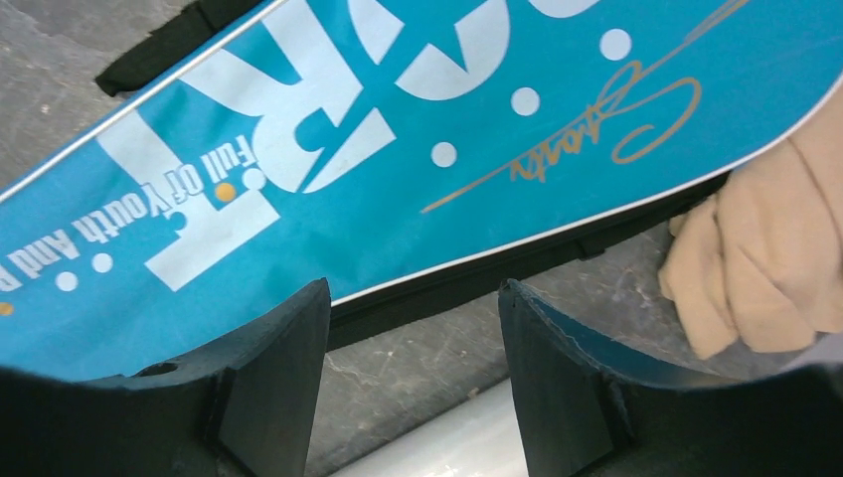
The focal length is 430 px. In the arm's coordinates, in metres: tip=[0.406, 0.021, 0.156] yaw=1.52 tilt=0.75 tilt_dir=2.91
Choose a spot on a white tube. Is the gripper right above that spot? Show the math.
White tube: at (466, 444)
Where the gripper would land: (384, 234)
Gap right in the image ≈ 0.049 m
Gap up in the image ≈ -0.135 m
Image right, in the arm's axes = (cos(yaw), sin(yaw)) = (cos(1.52), sin(1.52)) = (0.051, 0.999)
Image up, in the arm's axes = (-sin(yaw), cos(yaw)) = (-0.999, 0.051)
Move = gap right * image right + gap up * image up = 0.049 * (0.051, 0.999) + (-0.135) * (-0.999, 0.051) = (0.137, 0.042) m
New position = tip + move = (0.406, 0.021) + (0.137, 0.042) = (0.543, 0.063) m
Distance to move = sqrt(0.137^2 + 0.042^2) = 0.143 m
Lined up (within 0.02 m)? 0.143 >= 0.02, so no
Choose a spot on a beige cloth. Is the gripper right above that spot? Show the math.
Beige cloth: at (751, 277)
Where the gripper would land: (384, 234)
Gap right in the image ≈ 0.250 m
Gap up in the image ≈ -0.031 m
Image right, in the arm's axes = (cos(yaw), sin(yaw)) = (cos(1.52), sin(1.52)) = (0.051, 0.999)
Image up, in the arm's axes = (-sin(yaw), cos(yaw)) = (-0.999, 0.051)
Move = gap right * image right + gap up * image up = 0.250 * (0.051, 0.999) + (-0.031) * (-0.999, 0.051) = (0.044, 0.248) m
New position = tip + move = (0.406, 0.021) + (0.044, 0.248) = (0.450, 0.269) m
Distance to move = sqrt(0.044^2 + 0.248^2) = 0.252 m
Lined up (within 0.02 m)? 0.252 >= 0.02, so no
